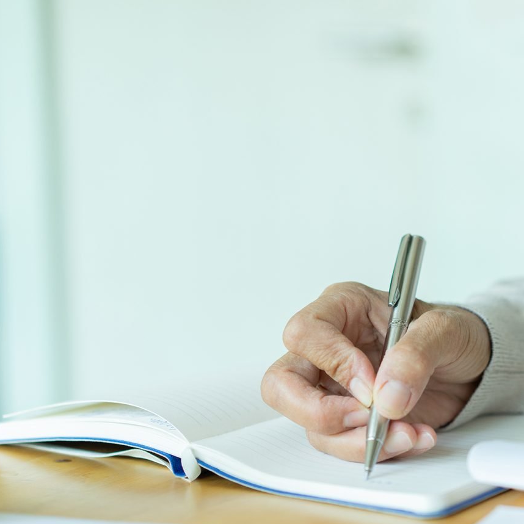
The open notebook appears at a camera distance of 69.3 centimeters.
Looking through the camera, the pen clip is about 71.8 centimeters away.
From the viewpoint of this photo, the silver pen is 70.5 centimeters away.
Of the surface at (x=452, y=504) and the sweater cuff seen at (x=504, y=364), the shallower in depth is the surface at (x=452, y=504).
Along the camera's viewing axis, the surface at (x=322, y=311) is 71.1 centimeters out.
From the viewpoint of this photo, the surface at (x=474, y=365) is 75.3 centimeters away.
